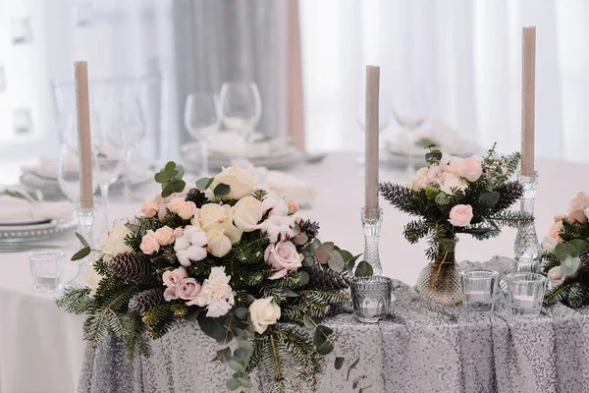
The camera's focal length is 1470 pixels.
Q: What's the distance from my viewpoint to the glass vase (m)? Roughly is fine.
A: 2.2
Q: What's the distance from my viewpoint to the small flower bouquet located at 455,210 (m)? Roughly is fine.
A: 2.1
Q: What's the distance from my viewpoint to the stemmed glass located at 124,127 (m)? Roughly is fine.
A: 3.1
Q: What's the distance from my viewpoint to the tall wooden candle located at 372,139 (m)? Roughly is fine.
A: 2.2
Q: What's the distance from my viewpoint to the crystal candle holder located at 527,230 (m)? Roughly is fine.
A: 2.2
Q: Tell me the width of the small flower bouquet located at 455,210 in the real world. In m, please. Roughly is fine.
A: 0.2
